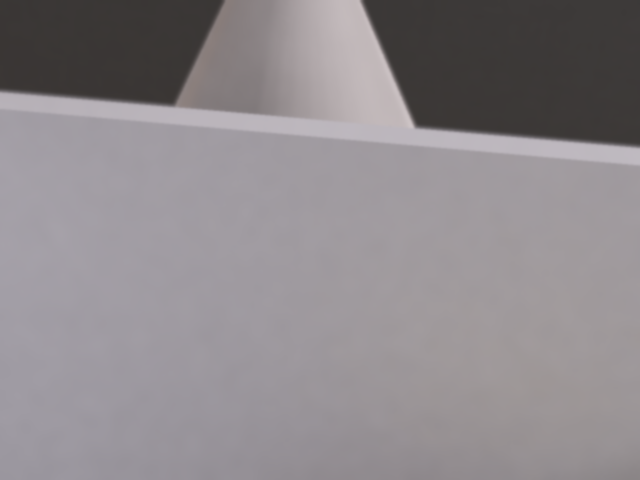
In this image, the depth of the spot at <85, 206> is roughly 381 mm.
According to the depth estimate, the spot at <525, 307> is 384 mm from the camera.
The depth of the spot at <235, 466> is 434 mm.
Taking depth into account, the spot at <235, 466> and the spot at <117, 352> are 54 mm apart.
